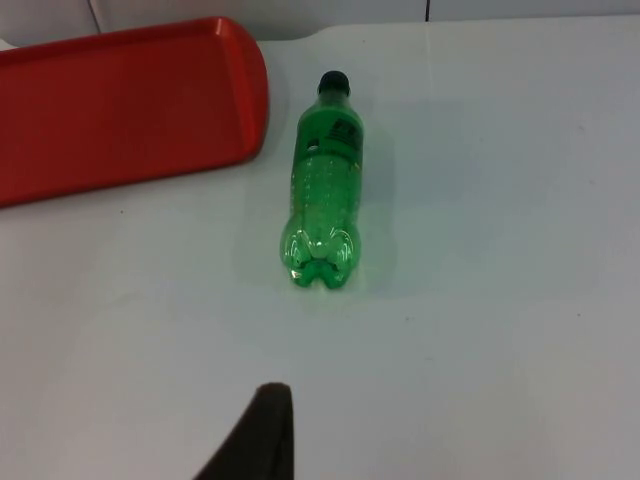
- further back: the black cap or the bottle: The black cap.
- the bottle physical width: 5.7 cm.
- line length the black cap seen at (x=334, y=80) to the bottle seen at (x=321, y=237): 21.2 cm.
